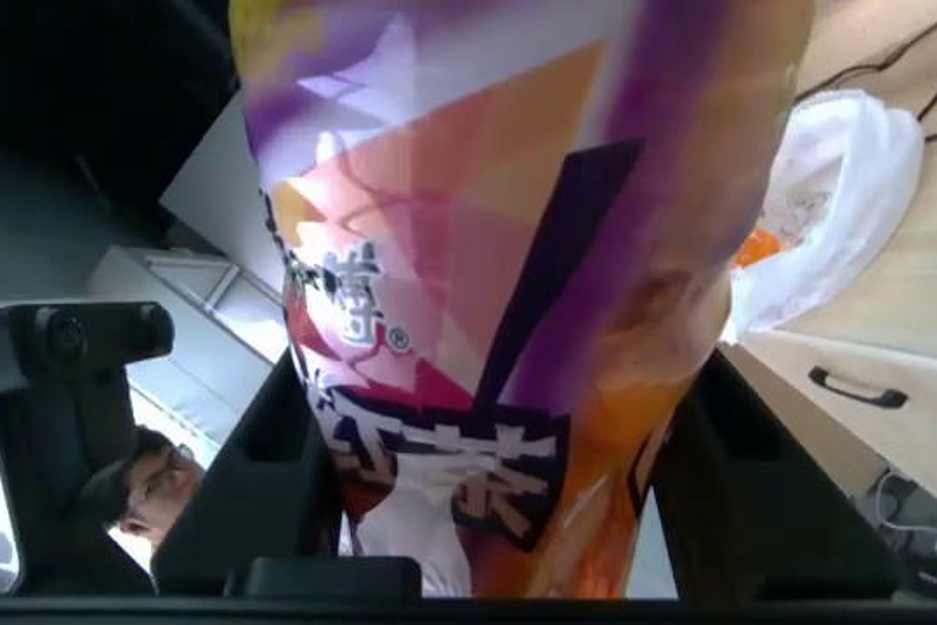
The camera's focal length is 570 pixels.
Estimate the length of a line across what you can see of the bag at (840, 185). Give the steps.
Real span ≈ 25.4 cm
Edges: (789, 319), (874, 97)
Span in pixels = √((874 - 789)² + (319 - 97)²) = 238 px
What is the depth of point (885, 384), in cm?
53.5
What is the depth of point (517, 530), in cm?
7.8
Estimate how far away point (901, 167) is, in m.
0.542
